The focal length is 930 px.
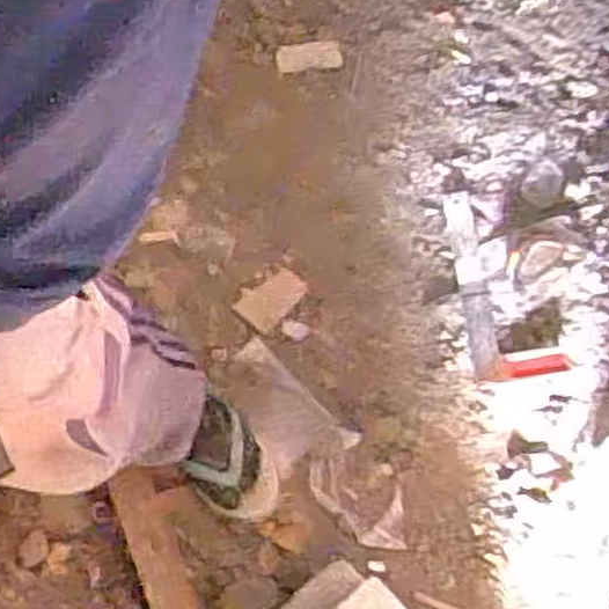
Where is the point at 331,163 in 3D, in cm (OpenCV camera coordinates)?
(3.9, -21.8, 147.0)

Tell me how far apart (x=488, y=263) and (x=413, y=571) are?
43.0cm

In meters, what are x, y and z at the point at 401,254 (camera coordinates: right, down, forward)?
(0.135, -0.072, 1.373)

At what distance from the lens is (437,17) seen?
1.506 metres

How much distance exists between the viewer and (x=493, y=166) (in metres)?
1.374

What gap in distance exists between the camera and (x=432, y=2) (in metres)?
1.511

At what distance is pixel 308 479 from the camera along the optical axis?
48.52 inches

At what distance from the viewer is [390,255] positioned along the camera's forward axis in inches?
54.22

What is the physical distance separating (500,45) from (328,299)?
457mm

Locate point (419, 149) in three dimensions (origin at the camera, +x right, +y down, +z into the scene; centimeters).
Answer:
(16.6, -22.8, 142.2)

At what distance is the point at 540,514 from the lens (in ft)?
3.962

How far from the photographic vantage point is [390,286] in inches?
53.49

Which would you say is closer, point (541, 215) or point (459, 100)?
point (541, 215)

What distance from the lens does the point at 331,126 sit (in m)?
1.488

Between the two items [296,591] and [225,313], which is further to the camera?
[225,313]

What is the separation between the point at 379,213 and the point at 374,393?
0.275 meters

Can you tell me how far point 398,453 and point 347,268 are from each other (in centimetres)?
29.7

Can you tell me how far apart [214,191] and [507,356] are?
0.532 meters

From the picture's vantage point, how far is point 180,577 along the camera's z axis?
3.801ft

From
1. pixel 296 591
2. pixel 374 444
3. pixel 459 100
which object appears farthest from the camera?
pixel 459 100

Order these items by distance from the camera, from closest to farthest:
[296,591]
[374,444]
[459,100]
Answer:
[296,591]
[374,444]
[459,100]

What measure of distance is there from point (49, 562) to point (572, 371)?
70.6 cm

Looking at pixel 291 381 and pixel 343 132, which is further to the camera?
pixel 343 132
